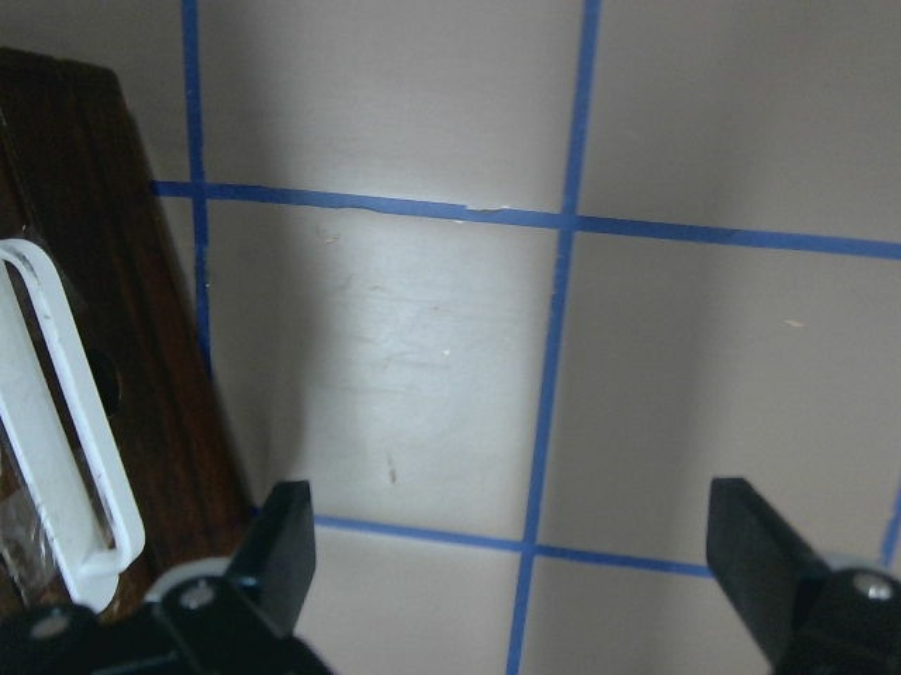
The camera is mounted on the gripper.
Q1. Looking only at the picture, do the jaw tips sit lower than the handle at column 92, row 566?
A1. No

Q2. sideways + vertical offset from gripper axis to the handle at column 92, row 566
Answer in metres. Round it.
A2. Left 0.19 metres, then down 0.10 metres

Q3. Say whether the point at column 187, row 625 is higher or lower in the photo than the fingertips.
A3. Lower

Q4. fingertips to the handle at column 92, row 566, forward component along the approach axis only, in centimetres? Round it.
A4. Approx. 13 centimetres

